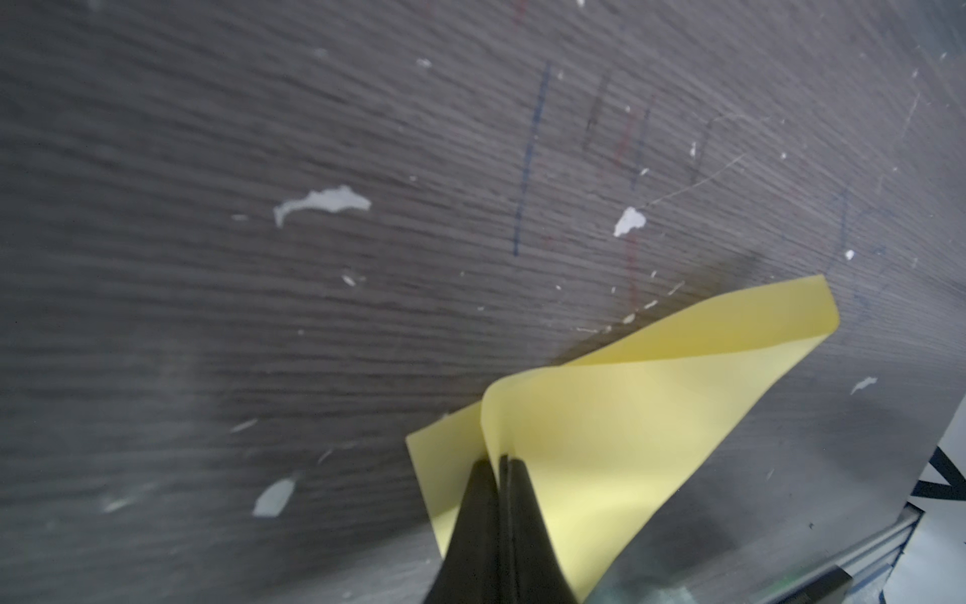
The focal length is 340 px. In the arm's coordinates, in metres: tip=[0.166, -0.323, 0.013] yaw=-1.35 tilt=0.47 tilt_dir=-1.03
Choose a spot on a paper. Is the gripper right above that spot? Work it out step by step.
Paper: at (627, 418)
Spot straight below the gripper: (488, 475)
Error right in the picture ≈ 0.050 m
Error up in the picture ≈ 0.003 m
Picture right, in the arm's axes = (cos(yaw), sin(yaw)) = (cos(-1.35), sin(-1.35)) = (0.219, -0.976)
Picture up, in the arm's axes = (-sin(yaw), cos(yaw)) = (0.976, 0.219)
Move = error right × picture right + error up × picture up = 0.050 × (0.219, -0.976) + 0.003 × (0.976, 0.219) = (0.014, -0.048) m
Target = tip + move = (0.166, -0.323) + (0.014, -0.048) = (0.180, -0.371) m
Distance to move = √(0.014² + (-0.048)²) = 0.050 m
Lined up (within 0.02 m)? 0.050 ≥ 0.02, so no
